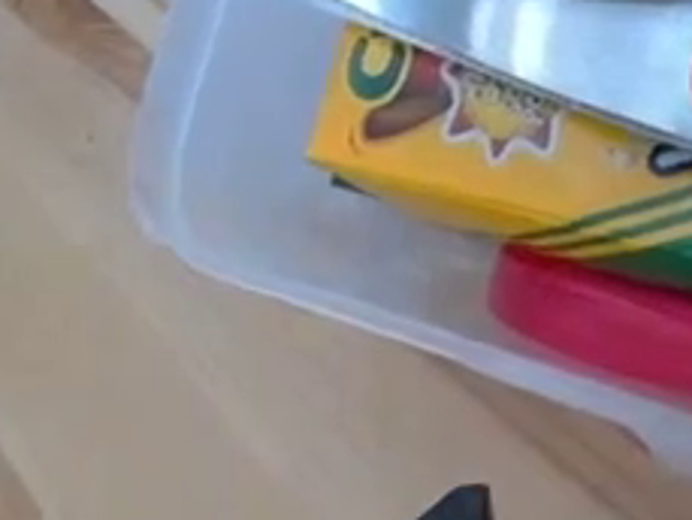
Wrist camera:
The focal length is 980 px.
Could you check if the point at x=364, y=500 is closer to the camera than 7cm?
1) Yes
2) No
-> 2) No
depth from camera for the point at x=219, y=346
1) 18.0cm
2) 9.9cm
-> 1) 18.0cm
Need to know the nearer one: the point at x=497, y=476 or the point at x=110, y=143.
1) the point at x=497, y=476
2) the point at x=110, y=143
-> 1) the point at x=497, y=476
In this photo, does the point at x=330, y=458 lie less than 35cm from the point the shot was taken from?
1) No
2) Yes
-> 2) Yes
Depth to the point at x=179, y=294, please.
1) 11.1cm
2) 19.3cm
3) 33.6cm
4) 58.7cm
-> 2) 19.3cm
What distance is there between the point at x=497, y=476 and the point at x=364, y=500? Use centimetres.
-> 2.4cm
The point at x=394, y=379 — depth?
1) 9.4cm
2) 39.9cm
3) 24.7cm
4) 15.3cm
-> 4) 15.3cm
